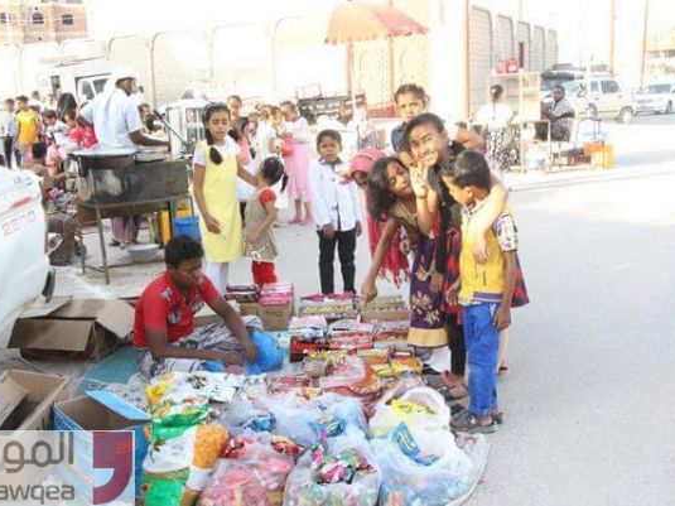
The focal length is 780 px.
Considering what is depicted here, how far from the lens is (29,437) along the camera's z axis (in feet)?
11.5

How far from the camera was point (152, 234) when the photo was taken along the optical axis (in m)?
10.3

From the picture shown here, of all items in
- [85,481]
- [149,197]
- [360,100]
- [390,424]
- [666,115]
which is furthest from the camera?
[666,115]

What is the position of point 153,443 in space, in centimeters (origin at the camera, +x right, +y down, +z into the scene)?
(-87, 90, 367)

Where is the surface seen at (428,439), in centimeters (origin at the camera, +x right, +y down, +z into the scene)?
(45, 93, 392)

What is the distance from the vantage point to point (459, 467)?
12.6 ft

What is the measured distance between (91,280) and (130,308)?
8.11 feet

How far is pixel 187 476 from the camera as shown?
3.57 metres

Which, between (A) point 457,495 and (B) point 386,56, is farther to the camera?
(B) point 386,56

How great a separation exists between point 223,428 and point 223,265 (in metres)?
3.07

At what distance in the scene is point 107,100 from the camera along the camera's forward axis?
9321 millimetres

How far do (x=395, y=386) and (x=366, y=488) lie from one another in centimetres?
102

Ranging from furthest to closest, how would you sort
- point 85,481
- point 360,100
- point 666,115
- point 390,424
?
point 666,115, point 360,100, point 390,424, point 85,481

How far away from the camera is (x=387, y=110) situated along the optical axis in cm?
3537

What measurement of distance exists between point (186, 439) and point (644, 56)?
43846mm

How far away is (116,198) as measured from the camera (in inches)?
324

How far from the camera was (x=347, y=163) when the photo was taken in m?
6.54

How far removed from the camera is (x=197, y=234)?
8985 millimetres

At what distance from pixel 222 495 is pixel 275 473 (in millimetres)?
258

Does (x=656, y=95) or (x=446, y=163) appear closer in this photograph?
(x=446, y=163)

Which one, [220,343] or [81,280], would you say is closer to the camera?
[220,343]

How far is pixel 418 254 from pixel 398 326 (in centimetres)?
101

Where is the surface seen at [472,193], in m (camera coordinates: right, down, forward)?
(0.73, -0.32, 4.26)
